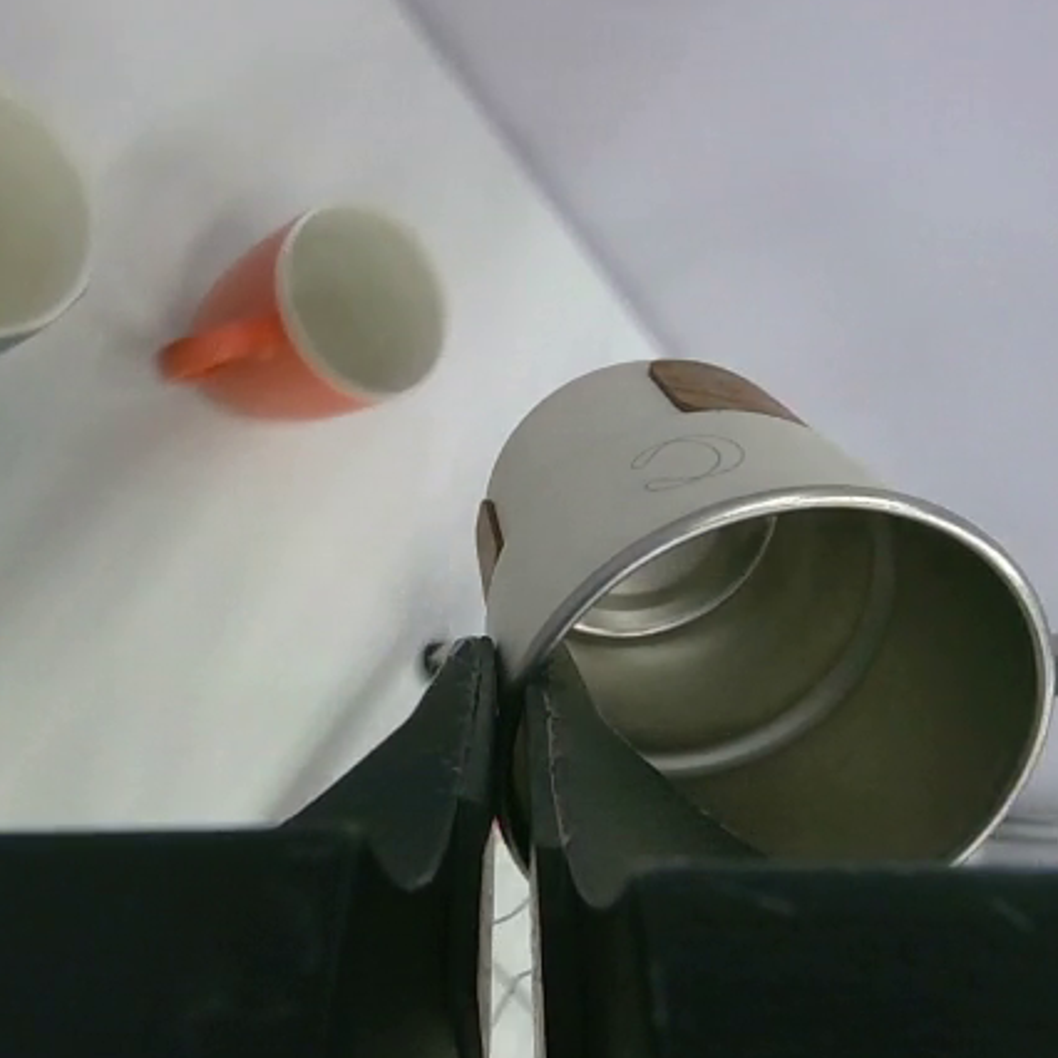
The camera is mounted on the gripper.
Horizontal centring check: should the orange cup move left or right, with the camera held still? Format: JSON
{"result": "right"}

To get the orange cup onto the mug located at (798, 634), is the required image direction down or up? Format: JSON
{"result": "down"}

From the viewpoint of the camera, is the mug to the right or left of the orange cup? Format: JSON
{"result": "right"}

